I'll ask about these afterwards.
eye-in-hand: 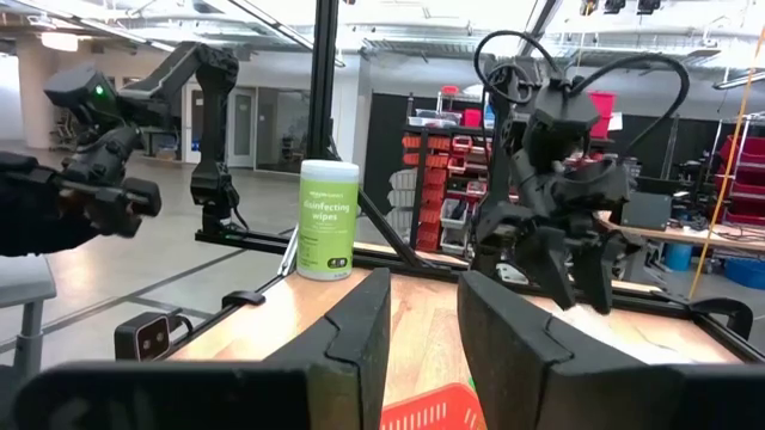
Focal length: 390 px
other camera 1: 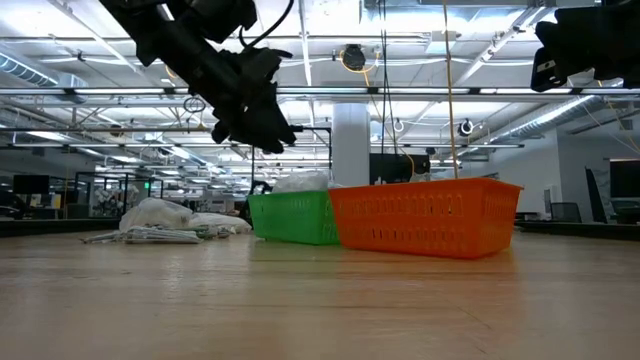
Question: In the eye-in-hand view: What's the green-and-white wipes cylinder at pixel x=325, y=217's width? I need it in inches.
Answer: 4.0 inches.

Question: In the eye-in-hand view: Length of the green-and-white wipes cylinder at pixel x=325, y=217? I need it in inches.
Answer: 8.4 inches.

